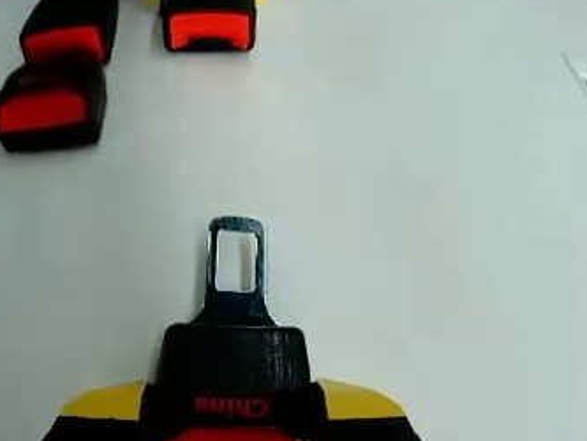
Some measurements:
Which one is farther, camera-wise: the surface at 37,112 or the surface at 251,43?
The surface at 251,43.
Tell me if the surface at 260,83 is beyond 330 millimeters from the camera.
No.
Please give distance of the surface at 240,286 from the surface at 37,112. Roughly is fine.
~114 millimeters.
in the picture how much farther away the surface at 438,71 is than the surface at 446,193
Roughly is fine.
~48 millimeters.
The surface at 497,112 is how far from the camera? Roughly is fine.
~239 millimeters.
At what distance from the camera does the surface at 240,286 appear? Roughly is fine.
~141 millimeters.
